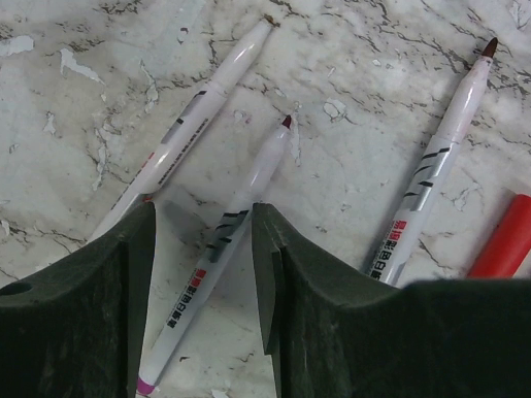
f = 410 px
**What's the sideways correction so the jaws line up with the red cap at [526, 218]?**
right: 112 millimetres

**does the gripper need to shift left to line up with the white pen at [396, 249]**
no

